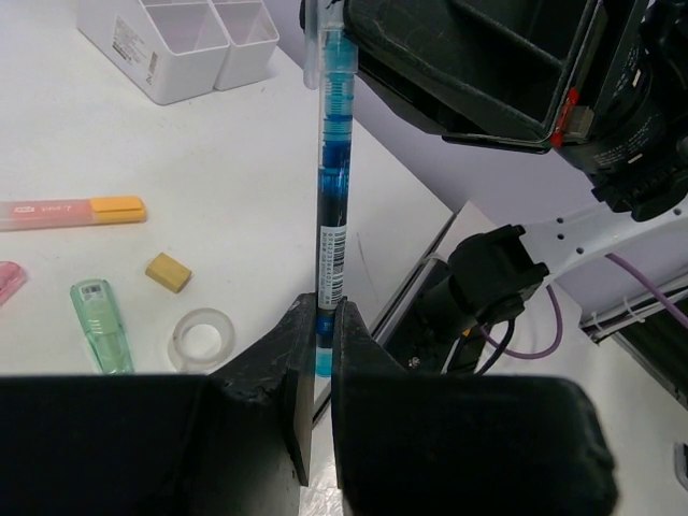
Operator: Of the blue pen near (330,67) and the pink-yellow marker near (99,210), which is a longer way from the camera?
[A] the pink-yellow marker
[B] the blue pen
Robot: [A] the pink-yellow marker
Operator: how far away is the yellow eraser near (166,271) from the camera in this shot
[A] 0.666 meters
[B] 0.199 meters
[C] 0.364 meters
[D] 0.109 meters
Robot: [C] 0.364 meters
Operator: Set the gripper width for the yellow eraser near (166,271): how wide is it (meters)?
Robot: 0.023 meters.
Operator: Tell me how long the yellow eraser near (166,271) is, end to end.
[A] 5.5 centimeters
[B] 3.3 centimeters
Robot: [B] 3.3 centimeters
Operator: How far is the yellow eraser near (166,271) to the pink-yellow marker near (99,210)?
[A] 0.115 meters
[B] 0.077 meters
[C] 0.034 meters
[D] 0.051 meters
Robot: [B] 0.077 meters
